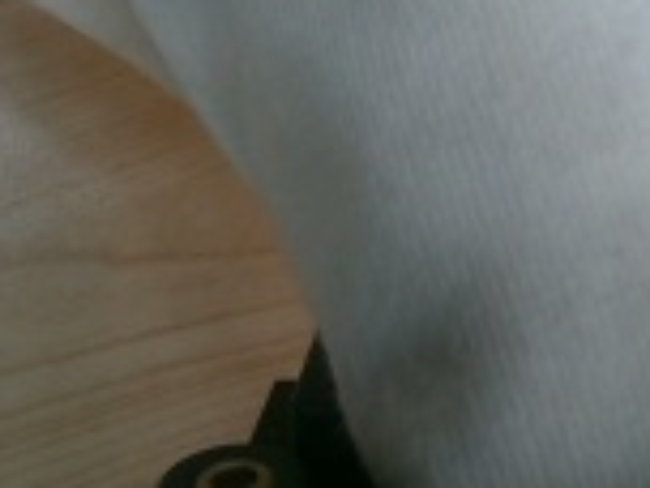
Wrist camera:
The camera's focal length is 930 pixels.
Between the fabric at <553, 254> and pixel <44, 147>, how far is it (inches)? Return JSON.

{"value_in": 3.9}

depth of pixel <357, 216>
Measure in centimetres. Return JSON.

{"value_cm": 7.0}

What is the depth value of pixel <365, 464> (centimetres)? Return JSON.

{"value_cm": 7.6}

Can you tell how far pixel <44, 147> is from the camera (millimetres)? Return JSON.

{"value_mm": 142}

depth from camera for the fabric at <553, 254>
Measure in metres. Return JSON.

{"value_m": 0.064}

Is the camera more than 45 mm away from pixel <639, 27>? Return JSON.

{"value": true}

